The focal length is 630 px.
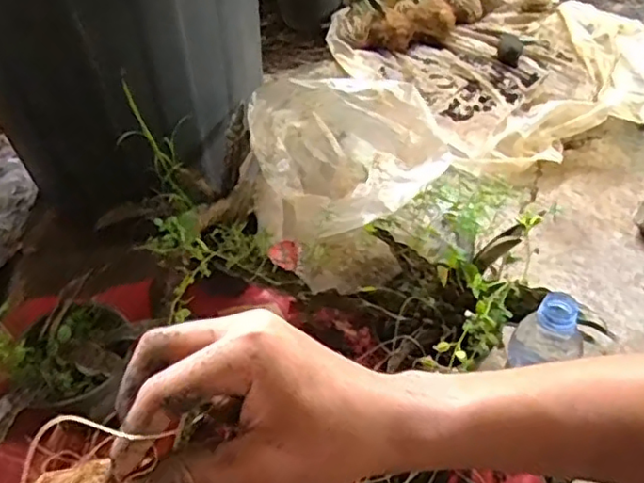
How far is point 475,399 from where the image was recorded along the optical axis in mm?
283

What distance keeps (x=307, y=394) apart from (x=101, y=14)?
0.586 metres

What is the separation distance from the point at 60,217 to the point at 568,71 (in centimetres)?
95.0

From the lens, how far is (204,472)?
24.9 cm

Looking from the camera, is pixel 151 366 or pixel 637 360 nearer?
pixel 151 366

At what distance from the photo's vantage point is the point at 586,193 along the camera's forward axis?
3.220ft

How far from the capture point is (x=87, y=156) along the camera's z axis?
0.839m

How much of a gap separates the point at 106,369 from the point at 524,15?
3.861ft

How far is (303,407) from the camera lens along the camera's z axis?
25.2 cm

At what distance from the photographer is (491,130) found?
1.107 m

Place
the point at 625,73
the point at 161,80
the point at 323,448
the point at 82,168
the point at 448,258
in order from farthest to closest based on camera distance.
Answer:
the point at 625,73 > the point at 82,168 > the point at 161,80 > the point at 448,258 > the point at 323,448

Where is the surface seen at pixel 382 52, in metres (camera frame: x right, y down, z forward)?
(0.125, -0.389, 1.273)

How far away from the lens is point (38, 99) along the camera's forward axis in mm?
787

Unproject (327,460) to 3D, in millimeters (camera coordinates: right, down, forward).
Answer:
(2, 88, 257)

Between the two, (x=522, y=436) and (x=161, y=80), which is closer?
(x=522, y=436)

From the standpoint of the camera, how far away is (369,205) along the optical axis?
64.3 centimetres

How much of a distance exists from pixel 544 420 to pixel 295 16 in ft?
4.254

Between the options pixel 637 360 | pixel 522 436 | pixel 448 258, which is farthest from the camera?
pixel 448 258

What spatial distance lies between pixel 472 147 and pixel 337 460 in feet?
2.947

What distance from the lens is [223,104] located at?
0.867m

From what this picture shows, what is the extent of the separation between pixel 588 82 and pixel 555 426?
3.344ft

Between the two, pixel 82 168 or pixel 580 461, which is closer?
pixel 580 461

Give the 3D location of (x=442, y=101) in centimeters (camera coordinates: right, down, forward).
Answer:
(22.6, -26.4, 116.7)
